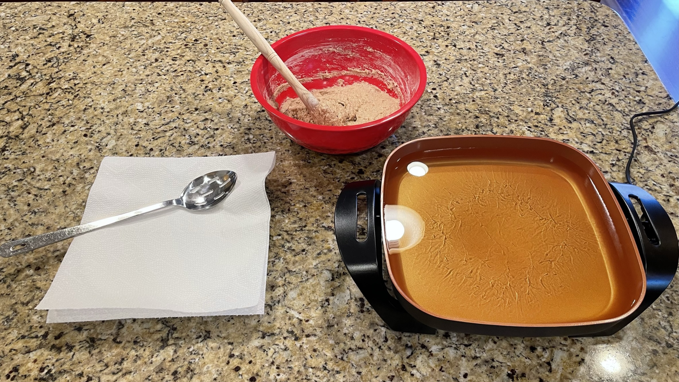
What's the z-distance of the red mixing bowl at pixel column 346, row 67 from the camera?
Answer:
76.7 cm
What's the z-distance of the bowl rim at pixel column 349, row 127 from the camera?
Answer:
58.2 cm
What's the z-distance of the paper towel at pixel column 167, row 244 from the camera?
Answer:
55.9 cm
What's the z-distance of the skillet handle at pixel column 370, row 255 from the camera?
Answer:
48.4 cm
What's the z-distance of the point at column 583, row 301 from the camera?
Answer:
46.9 cm
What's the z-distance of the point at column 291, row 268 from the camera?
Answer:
57.1 cm
